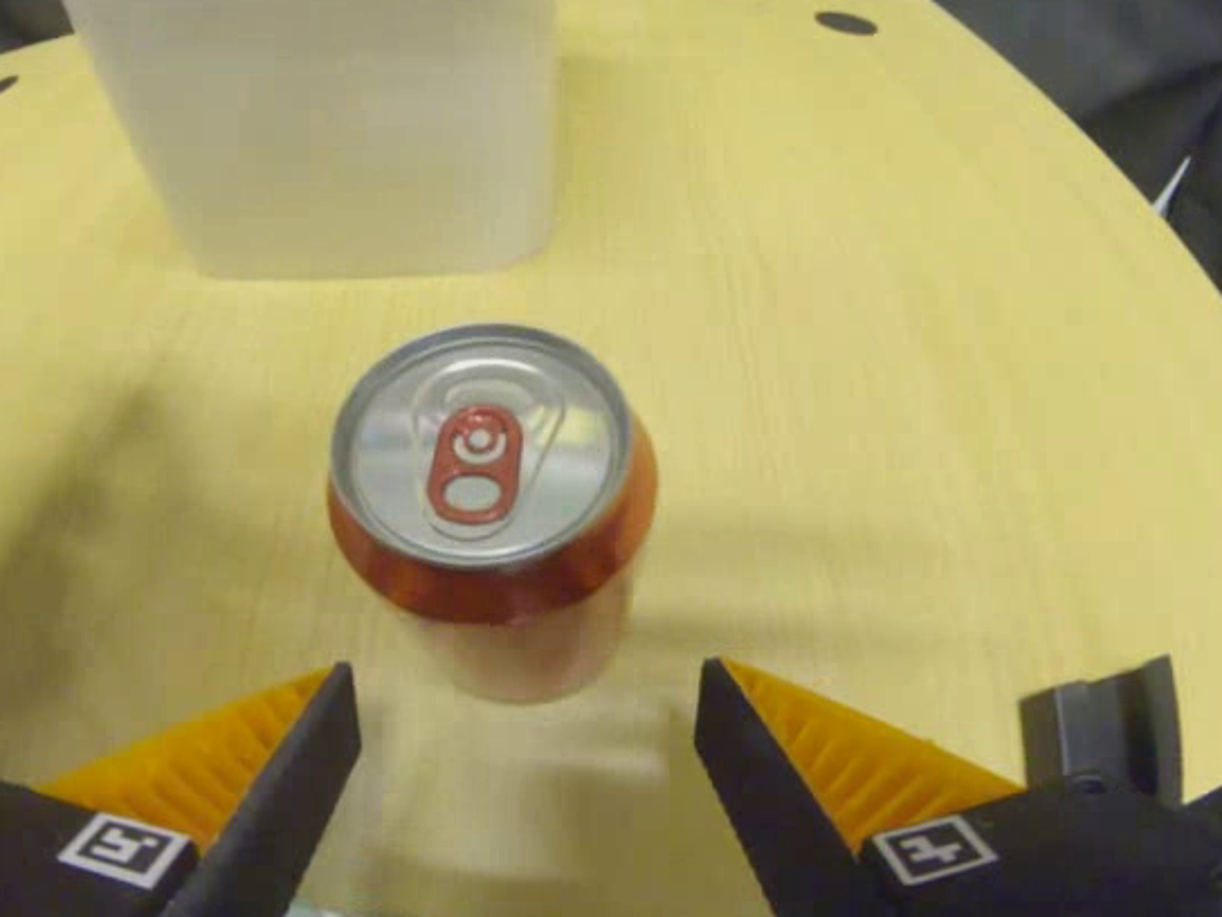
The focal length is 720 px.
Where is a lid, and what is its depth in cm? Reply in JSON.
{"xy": [481, 452], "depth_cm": 12.1}
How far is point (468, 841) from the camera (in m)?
0.162
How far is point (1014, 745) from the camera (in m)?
0.157
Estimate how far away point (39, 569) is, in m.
0.226
